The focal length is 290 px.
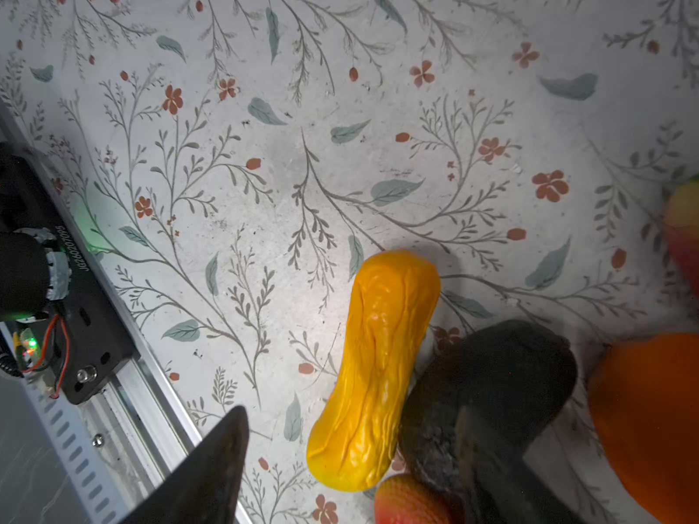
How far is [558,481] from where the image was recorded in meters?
0.16

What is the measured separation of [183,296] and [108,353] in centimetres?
7.6

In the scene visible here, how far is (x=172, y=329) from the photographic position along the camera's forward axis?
0.22 metres

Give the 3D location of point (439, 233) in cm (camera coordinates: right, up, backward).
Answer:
(5.3, 1.6, -17.1)

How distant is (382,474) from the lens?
14.8 cm

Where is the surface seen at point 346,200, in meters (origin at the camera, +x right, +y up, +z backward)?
(-0.002, 0.037, -0.185)

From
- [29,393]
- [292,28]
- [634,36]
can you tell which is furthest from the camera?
[29,393]

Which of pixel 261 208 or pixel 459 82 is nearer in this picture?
pixel 459 82

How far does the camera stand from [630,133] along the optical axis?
5.75 inches

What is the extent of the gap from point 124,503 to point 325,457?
0.660 feet

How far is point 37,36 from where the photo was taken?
25.0 cm

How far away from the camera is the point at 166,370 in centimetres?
22.3

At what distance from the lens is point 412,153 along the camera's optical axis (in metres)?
0.17

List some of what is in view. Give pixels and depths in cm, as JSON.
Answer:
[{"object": "dark avocado", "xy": [507, 363], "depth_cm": 12.7}]

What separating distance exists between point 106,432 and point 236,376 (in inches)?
4.90

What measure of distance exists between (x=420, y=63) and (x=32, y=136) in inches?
12.81

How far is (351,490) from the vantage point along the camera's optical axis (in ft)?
0.48
